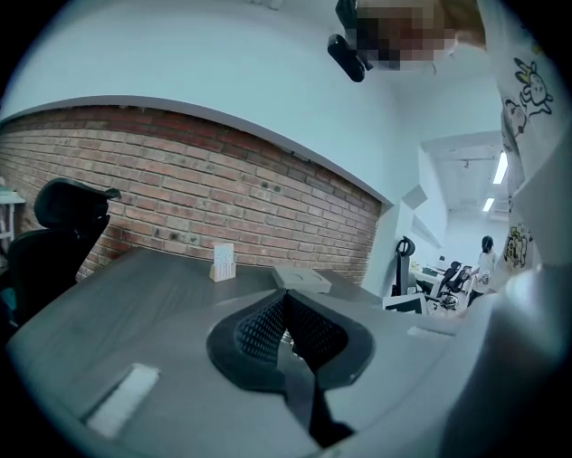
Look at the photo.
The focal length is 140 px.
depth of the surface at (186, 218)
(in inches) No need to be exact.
22
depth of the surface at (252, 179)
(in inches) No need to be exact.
26
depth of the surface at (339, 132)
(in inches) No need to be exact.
27
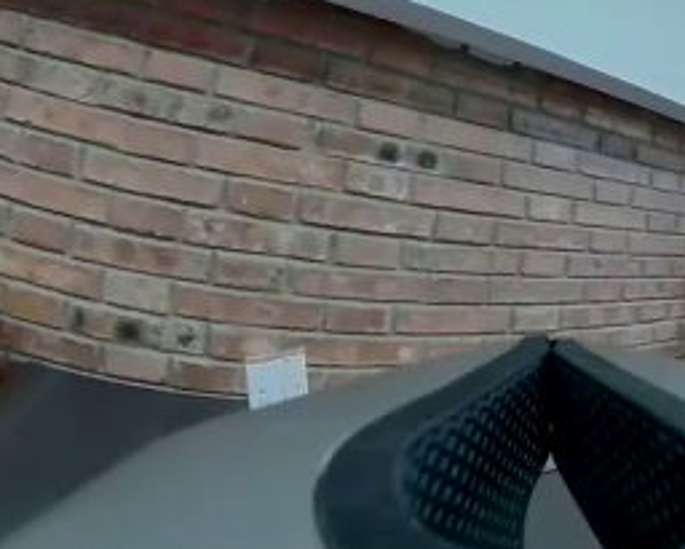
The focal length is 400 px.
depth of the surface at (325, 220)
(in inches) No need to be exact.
28
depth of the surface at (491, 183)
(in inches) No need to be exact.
29
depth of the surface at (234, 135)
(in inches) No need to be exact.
27
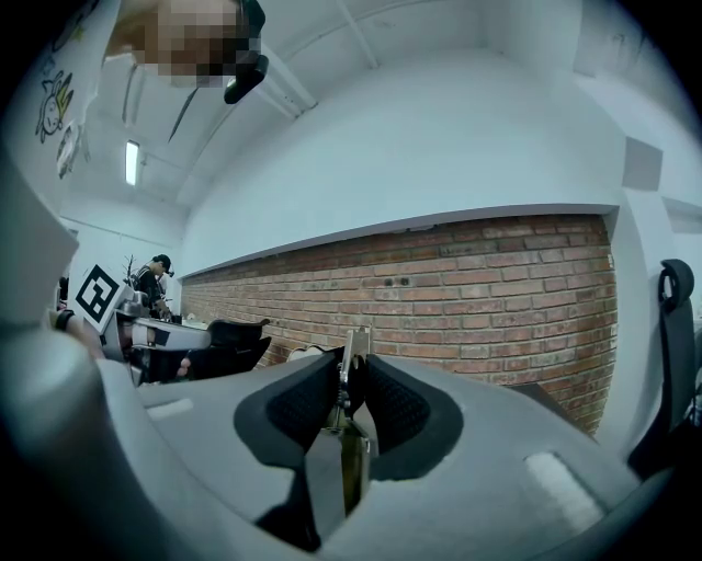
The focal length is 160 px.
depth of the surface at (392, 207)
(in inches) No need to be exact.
24
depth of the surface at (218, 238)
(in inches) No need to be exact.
56
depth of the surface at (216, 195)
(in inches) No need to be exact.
70
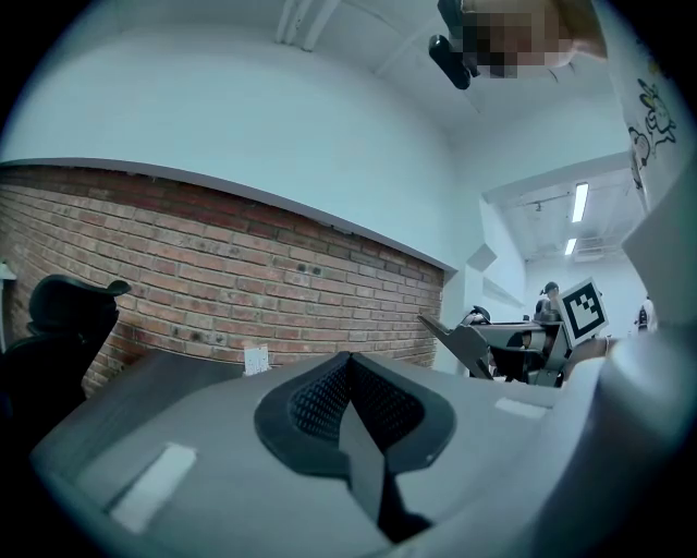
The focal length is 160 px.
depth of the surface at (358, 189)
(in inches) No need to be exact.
28
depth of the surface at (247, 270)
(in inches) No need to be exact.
23
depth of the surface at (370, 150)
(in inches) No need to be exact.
31
